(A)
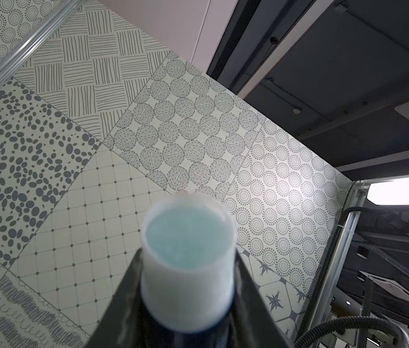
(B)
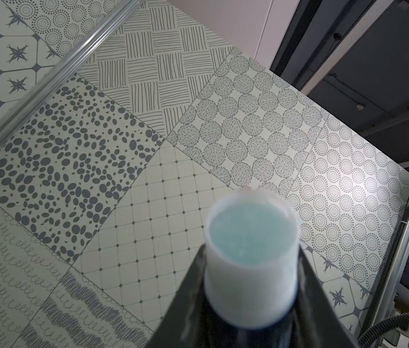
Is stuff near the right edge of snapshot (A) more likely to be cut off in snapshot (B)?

yes

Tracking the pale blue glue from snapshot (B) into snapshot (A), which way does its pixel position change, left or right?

left

